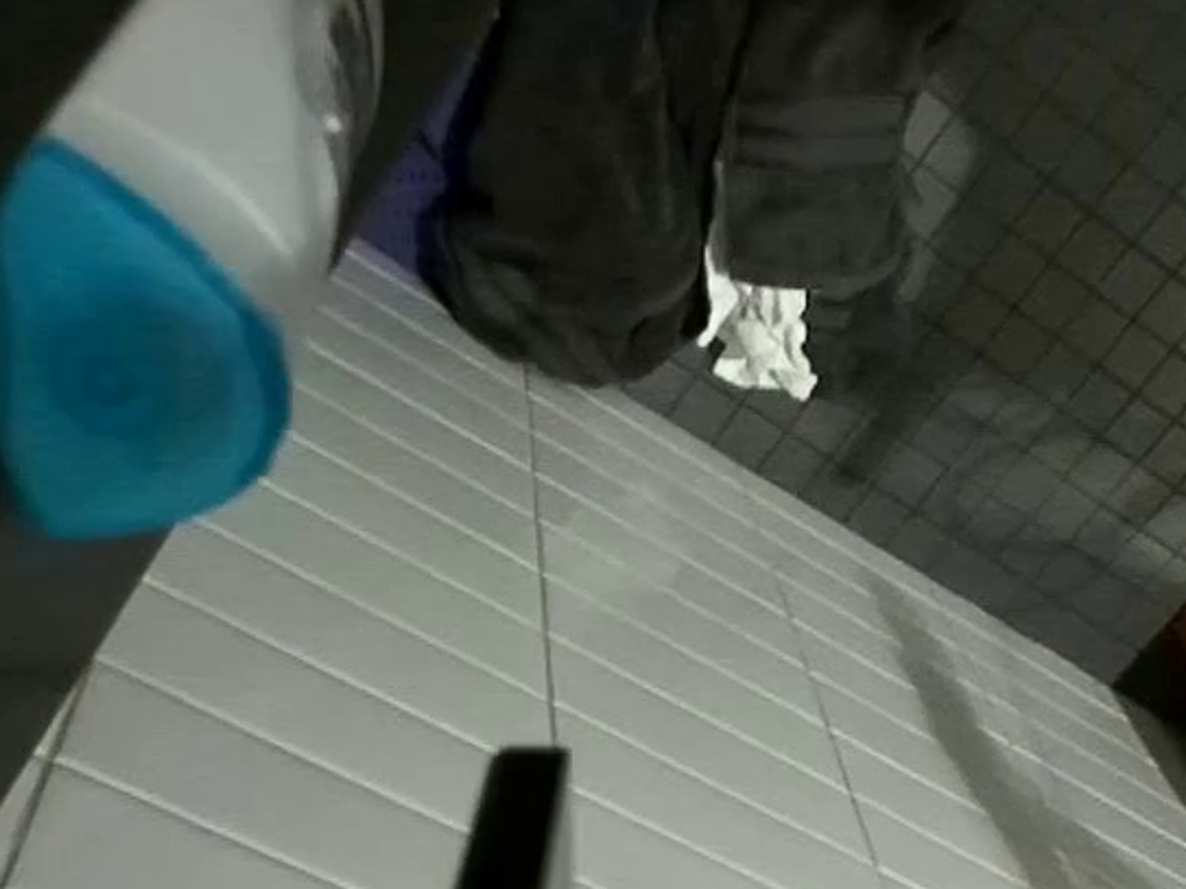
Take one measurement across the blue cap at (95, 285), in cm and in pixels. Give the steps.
Actual span ≈ 4.7 cm
Edges: (38, 142), (187, 516)
Span in the image = sqrt((187 - 38)^2 + (516 - 142)^2) = 403 px
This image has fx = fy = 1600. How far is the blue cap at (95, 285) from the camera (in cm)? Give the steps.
Distance = focal length * actual span / span in the image = 1600 * 4.7 / 403 = 18.7 cm
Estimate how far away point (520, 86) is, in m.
1.291
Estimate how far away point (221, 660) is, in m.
0.730
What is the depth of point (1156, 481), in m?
1.623
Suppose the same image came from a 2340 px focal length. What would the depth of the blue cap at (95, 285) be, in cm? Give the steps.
Distance = focal length * actual span / span in the image = 2340 * 4.7 / 403 = 27.3 cm
